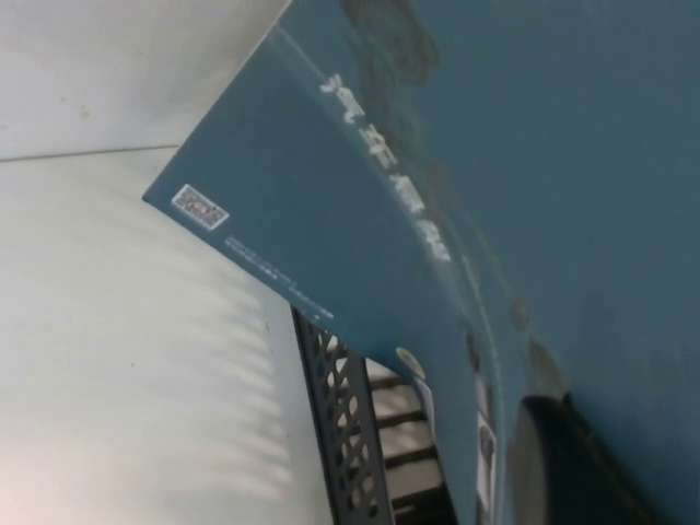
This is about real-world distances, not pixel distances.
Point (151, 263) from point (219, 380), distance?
8.6 centimeters
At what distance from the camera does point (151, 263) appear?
42.3 centimeters
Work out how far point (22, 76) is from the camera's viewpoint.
33.9 centimeters
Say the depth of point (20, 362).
38.5 centimeters
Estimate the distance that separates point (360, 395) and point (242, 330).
11.5 centimeters
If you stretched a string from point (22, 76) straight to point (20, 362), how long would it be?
16.1 centimeters
